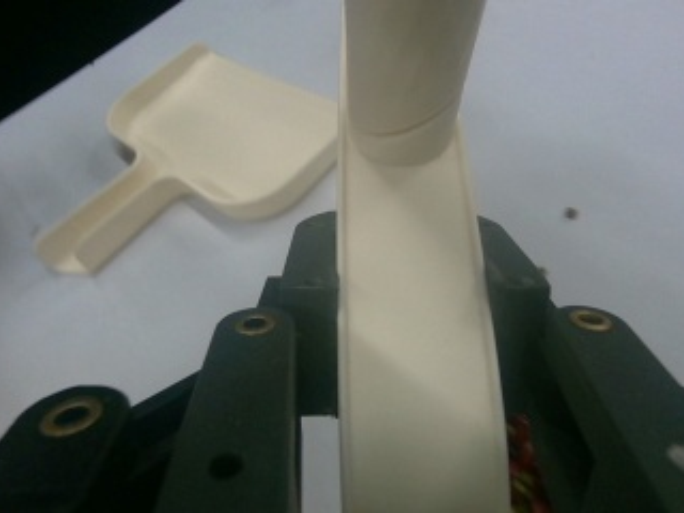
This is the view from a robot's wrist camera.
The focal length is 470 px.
Could you tell me how far apart point <588, 452> and point <336, 398> really are?
=> I get 1.5 in.
Which of the two, point <246, 142> or point <588, 452>, is further from the camera?
=> That would be point <246, 142>.
Is the camera more than 6.3 in away from point <561, 317>? Yes or no?
=> No
I'd like the distance from the camera to point <206, 263>.
=> 9.8 in.
What is the distance between the camera and point <473, 69>?
=> 11.1 in from the camera.
Give the depth of point <336, 398> relative to the camera.
=> Roughly 3.1 in.
Let me know the depth of point <293, 315>.
=> Around 3.2 in.
